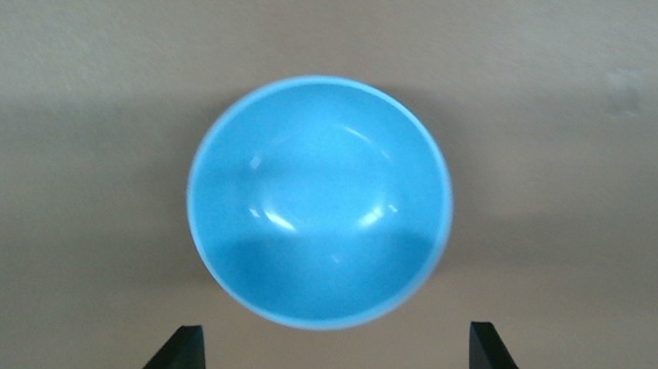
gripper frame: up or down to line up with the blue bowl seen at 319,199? up
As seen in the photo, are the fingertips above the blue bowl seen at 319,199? no
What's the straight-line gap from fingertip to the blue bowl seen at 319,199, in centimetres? 11.8
